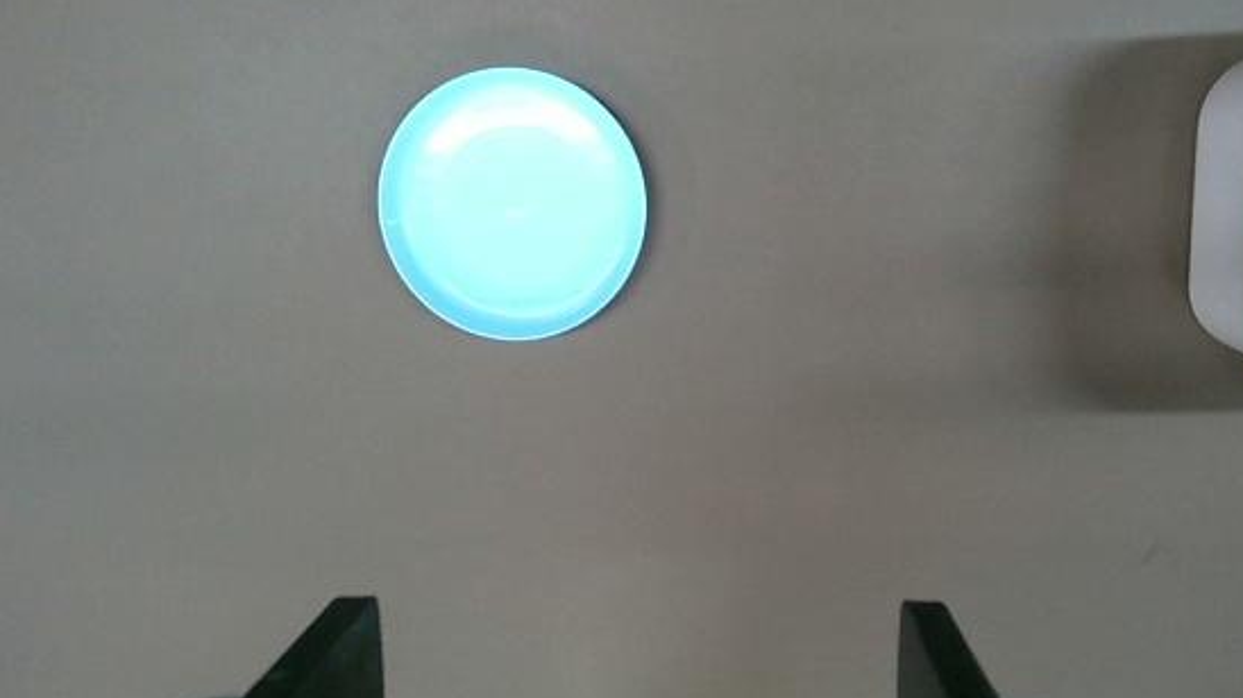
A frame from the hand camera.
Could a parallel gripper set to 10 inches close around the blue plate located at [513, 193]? yes
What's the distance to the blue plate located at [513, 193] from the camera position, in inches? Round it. 24 inches
